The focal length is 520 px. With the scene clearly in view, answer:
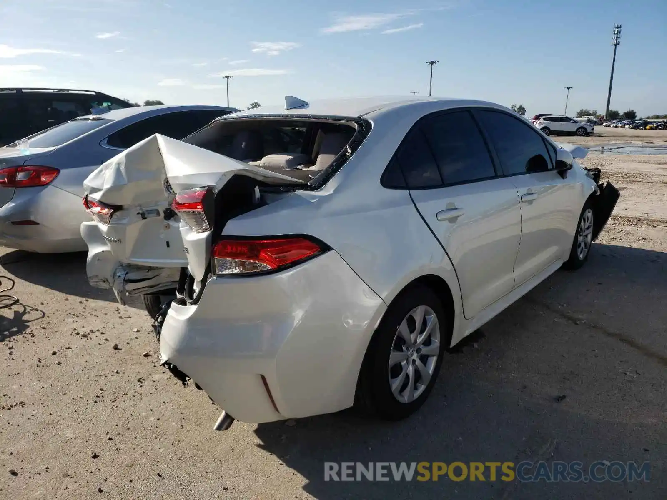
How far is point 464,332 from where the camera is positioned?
3.14 meters

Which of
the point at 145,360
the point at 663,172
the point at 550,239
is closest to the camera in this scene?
the point at 145,360

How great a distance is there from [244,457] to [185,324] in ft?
2.65

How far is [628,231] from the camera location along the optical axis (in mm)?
6758

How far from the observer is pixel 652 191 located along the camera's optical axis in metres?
9.59

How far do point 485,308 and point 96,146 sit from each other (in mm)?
4200

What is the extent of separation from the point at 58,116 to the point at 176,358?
30.2 ft

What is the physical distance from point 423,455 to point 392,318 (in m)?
0.70

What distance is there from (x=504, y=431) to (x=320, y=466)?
0.98 m

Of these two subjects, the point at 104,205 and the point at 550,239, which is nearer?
the point at 104,205

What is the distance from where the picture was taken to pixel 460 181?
3.07 metres

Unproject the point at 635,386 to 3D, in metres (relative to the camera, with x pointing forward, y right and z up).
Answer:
(3.10, 1.81, -0.82)

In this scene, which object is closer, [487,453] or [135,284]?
[487,453]

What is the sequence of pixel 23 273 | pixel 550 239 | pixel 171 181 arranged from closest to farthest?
pixel 171 181 < pixel 550 239 < pixel 23 273

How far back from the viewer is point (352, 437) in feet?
8.86

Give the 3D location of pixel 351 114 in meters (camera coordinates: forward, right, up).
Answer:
(2.94, 0.10, 0.77)

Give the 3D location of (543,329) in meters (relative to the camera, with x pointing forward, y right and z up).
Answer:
(3.88, 1.57, -0.60)

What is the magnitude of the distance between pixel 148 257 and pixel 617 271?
14.6 ft

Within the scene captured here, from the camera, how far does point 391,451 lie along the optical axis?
259 cm

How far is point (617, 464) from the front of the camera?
245 centimetres

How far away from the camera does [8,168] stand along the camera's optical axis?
16.3 feet

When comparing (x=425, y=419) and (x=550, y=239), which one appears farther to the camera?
(x=550, y=239)

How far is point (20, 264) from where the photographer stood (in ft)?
18.7
